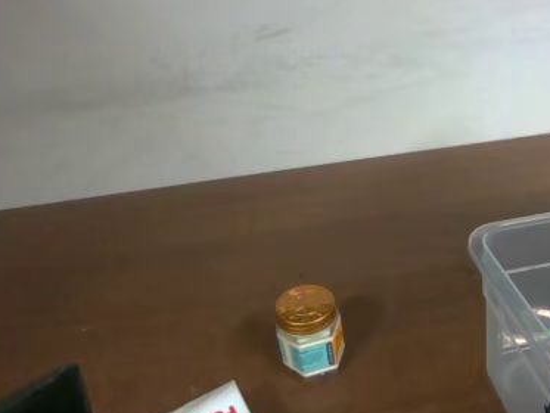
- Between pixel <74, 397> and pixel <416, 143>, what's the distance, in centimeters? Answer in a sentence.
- From pixel <74, 397> to pixel <416, 143> it is 58.9 cm.
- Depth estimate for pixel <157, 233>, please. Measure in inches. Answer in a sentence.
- Relative to the camera, pixel <157, 233> sits at a depth of 21.8 in.
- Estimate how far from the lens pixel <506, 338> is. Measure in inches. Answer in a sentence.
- The z-distance from the camera to pixel <506, 338> is 9.5 in.
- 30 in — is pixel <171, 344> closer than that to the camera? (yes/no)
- Yes.
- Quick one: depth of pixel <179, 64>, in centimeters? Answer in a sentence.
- The z-distance from the camera to pixel <179, 64> is 59.9 cm.
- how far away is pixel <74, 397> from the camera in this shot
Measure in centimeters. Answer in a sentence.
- Pixel <74, 397> sits 9.4 cm from the camera.
